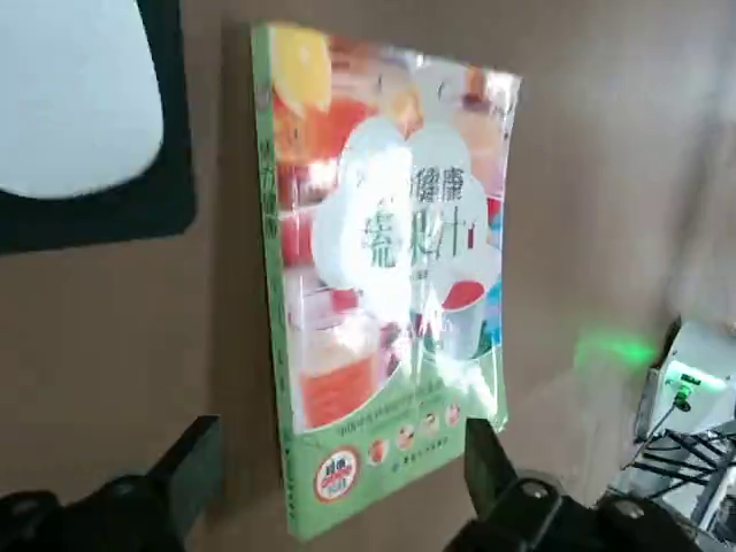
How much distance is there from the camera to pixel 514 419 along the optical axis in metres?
0.429

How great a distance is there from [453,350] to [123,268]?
0.195 m

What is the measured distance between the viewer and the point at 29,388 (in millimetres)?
156

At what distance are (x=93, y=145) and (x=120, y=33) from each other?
0.033 metres

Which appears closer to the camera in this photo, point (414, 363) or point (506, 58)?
point (414, 363)

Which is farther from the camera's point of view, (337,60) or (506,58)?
(506,58)

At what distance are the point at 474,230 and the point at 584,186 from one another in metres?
0.188

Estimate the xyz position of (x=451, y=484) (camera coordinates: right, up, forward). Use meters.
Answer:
(0.069, -0.172, 0.378)

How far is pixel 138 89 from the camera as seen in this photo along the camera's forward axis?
137 mm

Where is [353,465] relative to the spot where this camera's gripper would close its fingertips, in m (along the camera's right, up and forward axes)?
(0.000, -0.047, 0.081)

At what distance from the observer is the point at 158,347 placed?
183 mm

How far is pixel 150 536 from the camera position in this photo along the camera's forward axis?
0.076 metres

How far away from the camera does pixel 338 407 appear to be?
0.226 m

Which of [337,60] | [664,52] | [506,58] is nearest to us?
[337,60]

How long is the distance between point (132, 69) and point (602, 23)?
1.214 feet

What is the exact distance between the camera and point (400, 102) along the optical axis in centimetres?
22.5

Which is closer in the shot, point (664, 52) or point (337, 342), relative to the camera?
point (337, 342)

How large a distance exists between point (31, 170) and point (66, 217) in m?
0.024

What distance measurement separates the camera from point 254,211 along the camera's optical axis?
0.651 feet

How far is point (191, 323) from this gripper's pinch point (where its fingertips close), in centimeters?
8.3

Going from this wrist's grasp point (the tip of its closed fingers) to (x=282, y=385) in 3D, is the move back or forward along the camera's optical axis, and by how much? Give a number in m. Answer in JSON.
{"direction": "forward", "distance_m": 0.055}

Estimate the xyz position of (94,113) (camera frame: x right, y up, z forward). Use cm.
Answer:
(-8.2, 5.1, 13.2)

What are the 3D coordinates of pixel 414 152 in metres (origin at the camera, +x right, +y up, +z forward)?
(0.024, 0.069, 0.237)

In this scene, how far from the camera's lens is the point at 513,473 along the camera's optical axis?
0.354 ft

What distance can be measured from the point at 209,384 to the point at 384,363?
9.2 centimetres

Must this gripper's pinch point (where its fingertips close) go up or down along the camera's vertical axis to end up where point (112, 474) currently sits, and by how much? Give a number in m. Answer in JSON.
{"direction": "down", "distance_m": 0.029}

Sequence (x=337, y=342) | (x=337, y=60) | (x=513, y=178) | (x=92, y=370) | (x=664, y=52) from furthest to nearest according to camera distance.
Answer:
1. (x=664, y=52)
2. (x=513, y=178)
3. (x=337, y=342)
4. (x=337, y=60)
5. (x=92, y=370)
